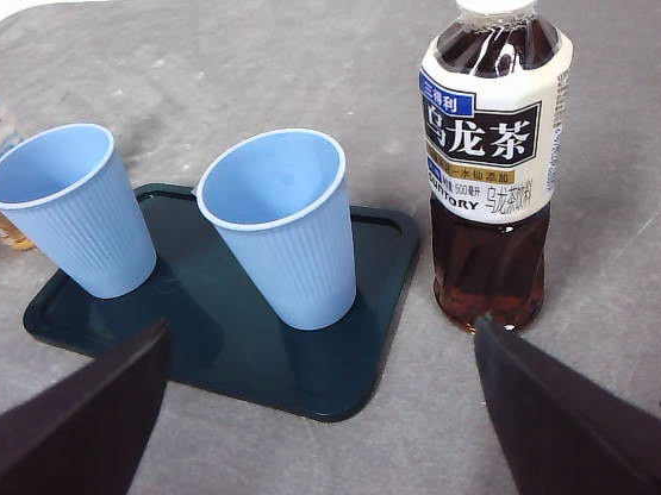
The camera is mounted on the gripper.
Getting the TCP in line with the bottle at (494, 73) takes 2.5 inches right and 1.8 inches up.
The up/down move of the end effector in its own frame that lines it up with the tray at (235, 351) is 5.2 inches down.
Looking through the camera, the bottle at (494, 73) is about 7.8 inches away.
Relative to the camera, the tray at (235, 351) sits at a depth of 13.2 inches.
